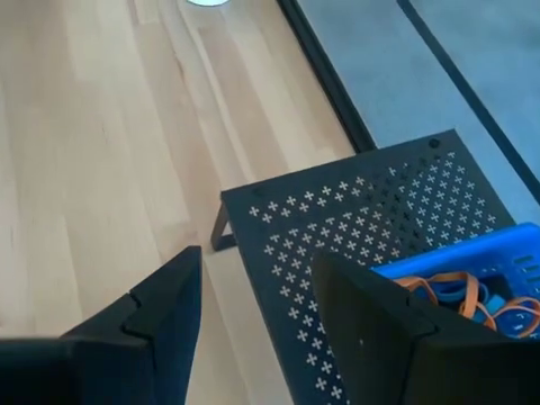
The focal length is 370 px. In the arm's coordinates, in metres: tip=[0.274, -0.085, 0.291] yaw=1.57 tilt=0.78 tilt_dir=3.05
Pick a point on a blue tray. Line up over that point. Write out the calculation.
Blue tray: at (477, 282)
Spot straight below the gripper: (211, 333)
Gap right in the picture ≈ 0.170 m
Gap up in the picture ≈ 0.022 m
Picture right, in the arm's axes = (cos(yaw), sin(yaw)) = (cos(1.57), sin(1.57)) = (0.001, 1.000)
Picture up, in the arm's axes = (-sin(yaw), cos(yaw)) = (-1.000, 0.001)
Move = gap right × picture right + gap up × picture up = 0.170 × (0.001, 1.000) + 0.022 × (-1.000, 0.001) = (-0.022, 0.170) m
Target = tip + move = (0.274, -0.085) + (-0.022, 0.170) = (0.252, 0.085) m
Distance to move = √((-0.022)² + 0.170²) = 0.171 m
Lined up before the move (within 0.02 m)? 0.171 ≥ 0.02, so no
